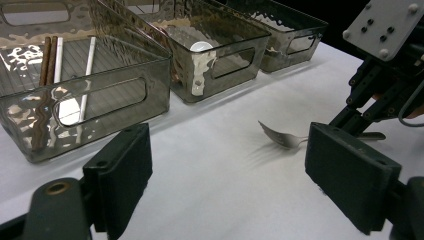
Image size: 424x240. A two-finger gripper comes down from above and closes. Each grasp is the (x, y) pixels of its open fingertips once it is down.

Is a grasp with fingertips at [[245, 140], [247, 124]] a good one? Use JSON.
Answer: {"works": false, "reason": "misses"}

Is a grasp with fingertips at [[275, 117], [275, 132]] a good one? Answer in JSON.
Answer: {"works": false, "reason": "misses"}

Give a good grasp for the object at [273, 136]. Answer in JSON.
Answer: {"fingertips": [[279, 125], [282, 155]]}

